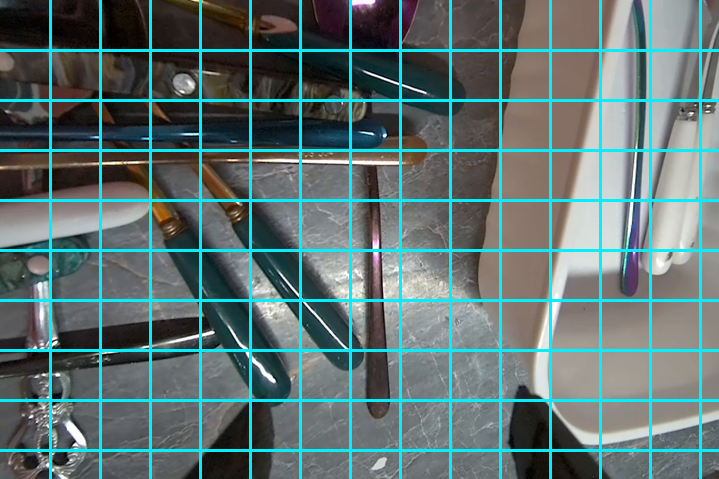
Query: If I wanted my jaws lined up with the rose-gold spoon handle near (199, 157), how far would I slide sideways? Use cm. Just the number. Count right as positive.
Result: -6.7
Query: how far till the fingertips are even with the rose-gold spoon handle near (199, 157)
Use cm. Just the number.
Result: 6.4
